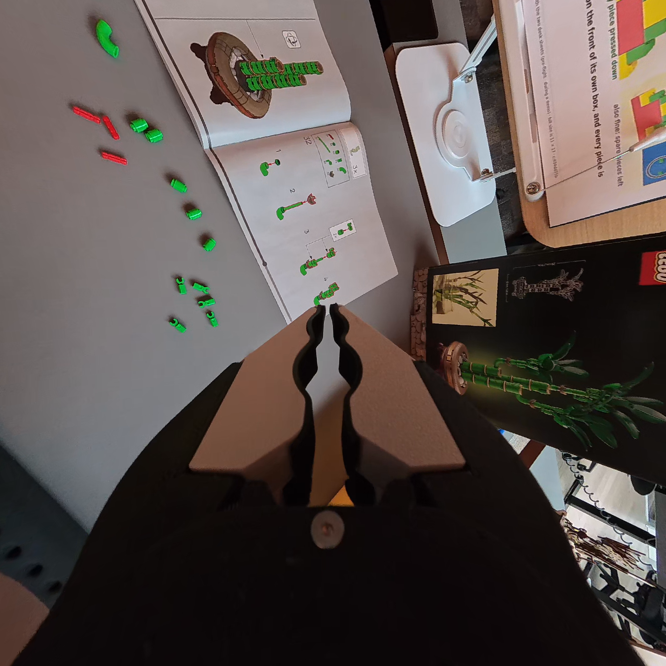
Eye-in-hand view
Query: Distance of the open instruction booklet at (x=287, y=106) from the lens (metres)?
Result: 0.28 m
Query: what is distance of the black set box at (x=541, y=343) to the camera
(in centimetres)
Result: 28 cm
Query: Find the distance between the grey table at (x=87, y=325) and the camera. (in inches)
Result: 9 in
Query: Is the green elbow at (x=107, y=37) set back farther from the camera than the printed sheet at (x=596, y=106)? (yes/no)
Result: no
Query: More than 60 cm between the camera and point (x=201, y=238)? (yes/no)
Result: no
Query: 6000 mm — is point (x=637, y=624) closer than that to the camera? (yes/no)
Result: yes
